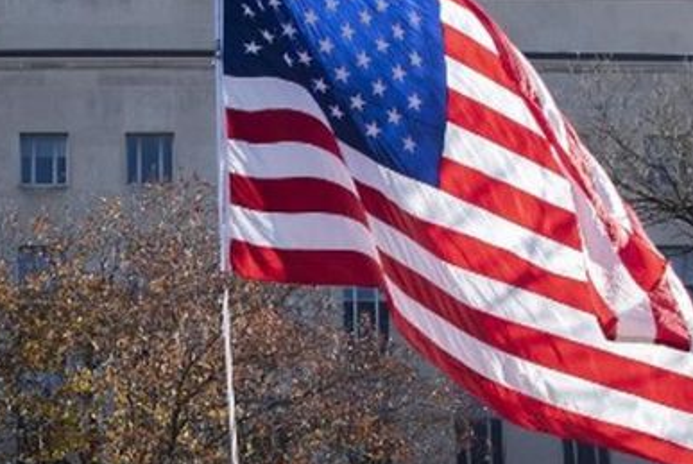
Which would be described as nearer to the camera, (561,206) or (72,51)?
(561,206)

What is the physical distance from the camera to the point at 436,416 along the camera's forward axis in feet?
126

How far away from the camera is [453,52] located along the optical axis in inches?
471

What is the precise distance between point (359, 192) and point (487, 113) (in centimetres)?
104

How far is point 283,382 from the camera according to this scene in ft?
109

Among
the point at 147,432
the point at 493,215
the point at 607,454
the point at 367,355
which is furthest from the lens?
the point at 607,454

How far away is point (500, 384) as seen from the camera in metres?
11.2

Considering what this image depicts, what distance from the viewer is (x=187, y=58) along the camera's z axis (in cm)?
5217

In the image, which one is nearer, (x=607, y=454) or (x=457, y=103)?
(x=457, y=103)

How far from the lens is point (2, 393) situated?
31.4 metres

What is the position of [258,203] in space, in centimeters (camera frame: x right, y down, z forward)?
(-61, -20, 1192)

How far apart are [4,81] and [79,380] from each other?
2481cm

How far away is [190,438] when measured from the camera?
28.9 meters

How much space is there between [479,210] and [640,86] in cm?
2789

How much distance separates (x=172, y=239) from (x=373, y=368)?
6.06 metres

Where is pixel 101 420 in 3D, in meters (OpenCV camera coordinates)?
(-4.23, 3.24, 29.22)

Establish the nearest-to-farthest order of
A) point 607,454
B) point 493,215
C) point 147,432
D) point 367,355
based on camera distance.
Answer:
point 493,215 < point 147,432 < point 367,355 < point 607,454

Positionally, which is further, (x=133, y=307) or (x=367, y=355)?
(x=367, y=355)

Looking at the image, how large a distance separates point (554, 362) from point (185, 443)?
1817cm

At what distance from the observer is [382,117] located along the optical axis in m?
11.9

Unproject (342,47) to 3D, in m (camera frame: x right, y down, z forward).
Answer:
(-0.03, -1.29, 12.04)

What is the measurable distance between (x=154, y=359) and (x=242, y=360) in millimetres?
2056

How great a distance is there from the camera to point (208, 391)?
95.4ft
